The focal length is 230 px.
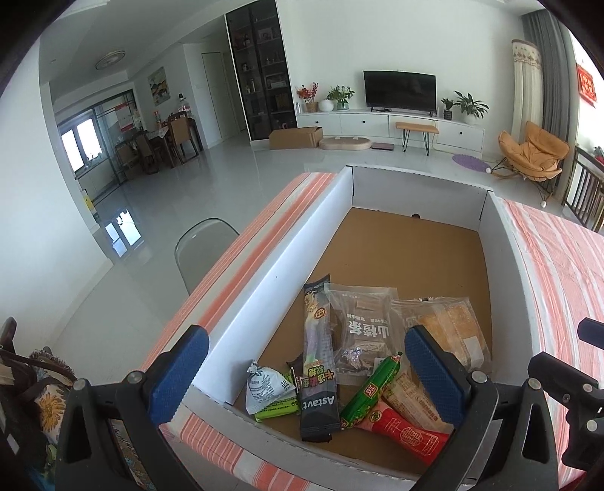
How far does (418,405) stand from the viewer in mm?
177

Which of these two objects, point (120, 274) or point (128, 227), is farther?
point (128, 227)

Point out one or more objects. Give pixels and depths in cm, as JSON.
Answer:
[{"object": "packet", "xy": [404, 434], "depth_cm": 14.8}, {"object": "long wrapper", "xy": [319, 362], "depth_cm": 21.6}]

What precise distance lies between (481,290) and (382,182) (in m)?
0.275

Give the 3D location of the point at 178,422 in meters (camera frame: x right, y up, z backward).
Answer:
(-0.146, -0.186, -0.189)

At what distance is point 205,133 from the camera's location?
134.85 inches

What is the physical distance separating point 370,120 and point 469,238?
258.0cm

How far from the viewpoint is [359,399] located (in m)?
0.187

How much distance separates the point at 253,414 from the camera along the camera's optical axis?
0.645ft

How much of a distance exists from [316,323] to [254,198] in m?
1.787

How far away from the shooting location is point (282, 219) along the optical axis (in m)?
0.464

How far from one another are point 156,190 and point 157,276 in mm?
1934

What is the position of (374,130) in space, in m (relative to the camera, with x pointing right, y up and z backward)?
(0.829, 1.548, -2.381)

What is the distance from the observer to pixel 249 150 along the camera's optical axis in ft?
9.861

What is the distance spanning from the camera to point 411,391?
19.0 centimetres

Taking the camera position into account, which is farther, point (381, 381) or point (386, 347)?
point (386, 347)

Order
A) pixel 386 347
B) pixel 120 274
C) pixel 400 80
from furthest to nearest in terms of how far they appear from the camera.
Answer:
pixel 400 80
pixel 120 274
pixel 386 347

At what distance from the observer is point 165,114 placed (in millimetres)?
3267
